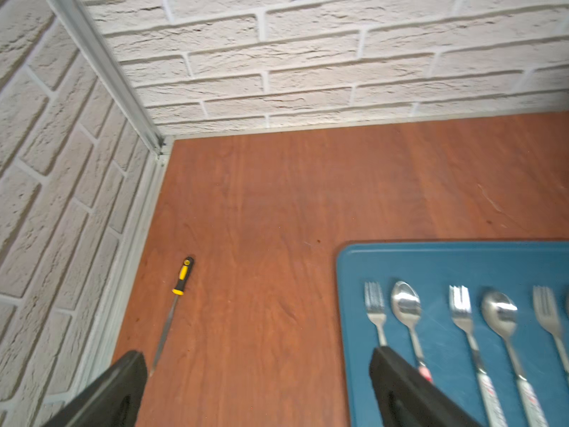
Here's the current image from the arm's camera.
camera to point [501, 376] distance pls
0.330 meters

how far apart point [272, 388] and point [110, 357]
0.263 meters

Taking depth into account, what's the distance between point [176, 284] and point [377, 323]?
0.325 meters

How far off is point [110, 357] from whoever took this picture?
0.353 meters

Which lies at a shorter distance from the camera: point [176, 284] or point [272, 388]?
Point [272, 388]

